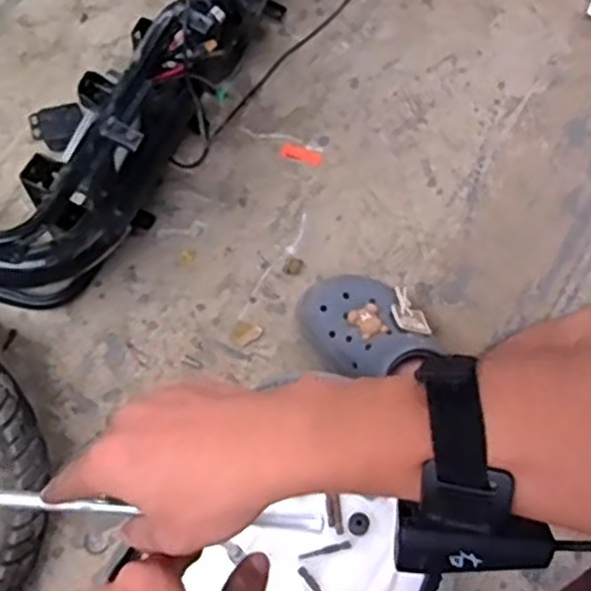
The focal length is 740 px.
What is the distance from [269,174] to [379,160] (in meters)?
0.133

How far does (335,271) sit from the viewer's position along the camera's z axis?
844 millimetres

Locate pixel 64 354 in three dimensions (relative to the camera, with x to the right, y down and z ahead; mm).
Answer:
(-254, 68, 833)

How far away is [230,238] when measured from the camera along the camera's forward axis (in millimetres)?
870

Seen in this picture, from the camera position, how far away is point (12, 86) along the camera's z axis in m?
0.973

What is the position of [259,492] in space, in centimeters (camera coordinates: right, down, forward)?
(-1.4, 8.3, 30.5)

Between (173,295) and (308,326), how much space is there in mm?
170

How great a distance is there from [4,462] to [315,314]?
33.3 cm

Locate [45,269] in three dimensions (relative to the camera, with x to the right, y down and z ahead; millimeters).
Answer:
(-240, -22, 737)

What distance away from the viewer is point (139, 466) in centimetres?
32.9

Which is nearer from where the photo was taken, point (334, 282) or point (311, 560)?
point (311, 560)

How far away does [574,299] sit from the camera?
80.3cm

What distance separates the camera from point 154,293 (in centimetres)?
85.4

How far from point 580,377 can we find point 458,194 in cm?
62.1

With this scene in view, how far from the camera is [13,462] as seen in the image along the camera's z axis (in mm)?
705

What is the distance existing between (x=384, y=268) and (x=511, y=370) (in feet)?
1.819

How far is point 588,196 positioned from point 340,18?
39.6cm

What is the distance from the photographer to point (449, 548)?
0.320 metres

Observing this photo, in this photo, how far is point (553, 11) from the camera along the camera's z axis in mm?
957
